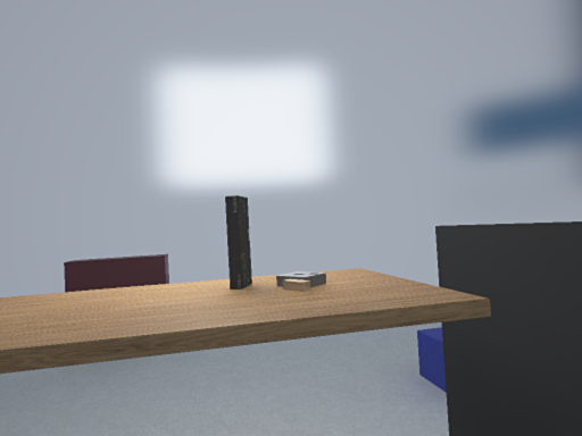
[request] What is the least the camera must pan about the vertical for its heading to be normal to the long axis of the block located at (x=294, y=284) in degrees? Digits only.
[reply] 48
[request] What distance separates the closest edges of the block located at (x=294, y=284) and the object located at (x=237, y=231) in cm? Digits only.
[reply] 10
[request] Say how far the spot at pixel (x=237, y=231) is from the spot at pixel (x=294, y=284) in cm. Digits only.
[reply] 19
